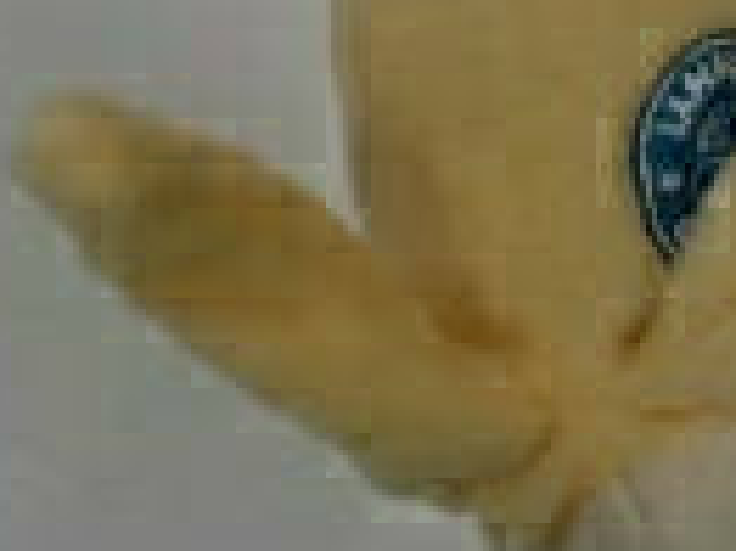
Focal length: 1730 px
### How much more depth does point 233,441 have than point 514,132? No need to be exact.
roughly 4 inches

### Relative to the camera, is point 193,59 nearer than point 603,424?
nope

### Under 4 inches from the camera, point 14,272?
nope

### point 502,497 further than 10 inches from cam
nope

